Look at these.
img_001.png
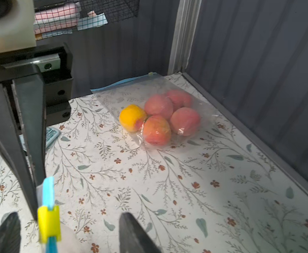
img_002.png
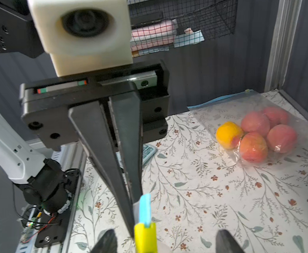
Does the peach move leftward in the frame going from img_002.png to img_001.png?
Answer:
yes
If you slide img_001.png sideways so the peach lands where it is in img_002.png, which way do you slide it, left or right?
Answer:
right
